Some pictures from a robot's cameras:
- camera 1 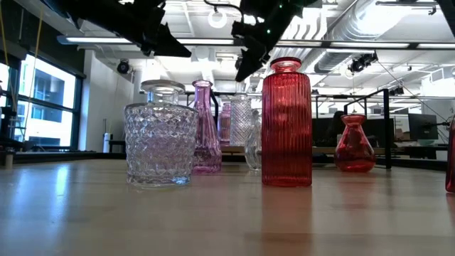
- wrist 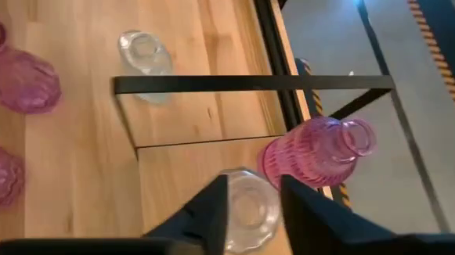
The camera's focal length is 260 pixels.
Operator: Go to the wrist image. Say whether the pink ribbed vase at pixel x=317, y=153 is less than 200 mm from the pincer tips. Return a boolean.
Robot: true
